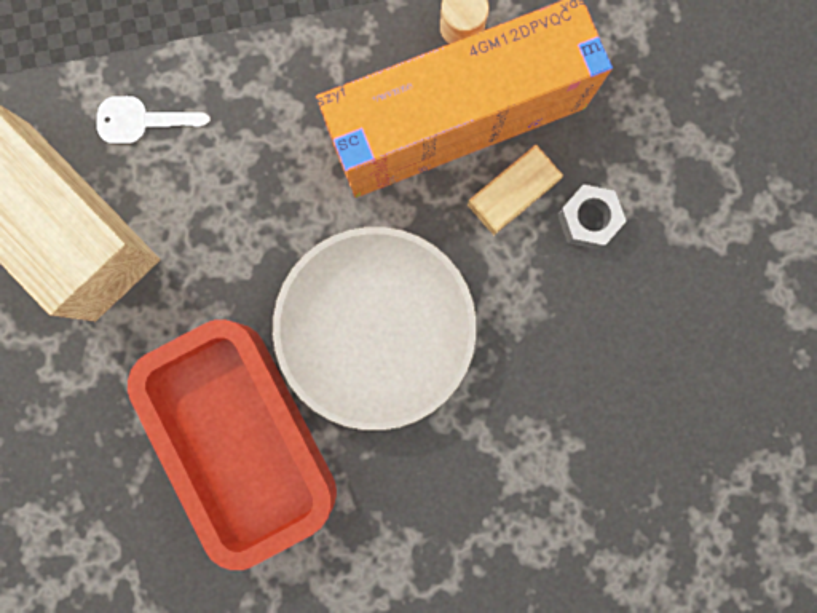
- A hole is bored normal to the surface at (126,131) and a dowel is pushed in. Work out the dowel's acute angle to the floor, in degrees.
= 89
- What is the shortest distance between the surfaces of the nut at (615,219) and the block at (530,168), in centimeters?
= 1.0
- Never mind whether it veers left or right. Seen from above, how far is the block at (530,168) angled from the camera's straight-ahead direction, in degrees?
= 52
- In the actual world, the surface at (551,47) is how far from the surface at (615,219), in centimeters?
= 8.4
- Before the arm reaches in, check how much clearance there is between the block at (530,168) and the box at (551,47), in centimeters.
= 1.0
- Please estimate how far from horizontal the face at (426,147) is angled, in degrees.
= 89
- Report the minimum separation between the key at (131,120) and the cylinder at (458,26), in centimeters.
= 12.1
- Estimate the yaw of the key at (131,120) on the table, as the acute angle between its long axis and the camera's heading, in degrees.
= 89
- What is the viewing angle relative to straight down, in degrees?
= 5
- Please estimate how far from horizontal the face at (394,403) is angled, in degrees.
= 45
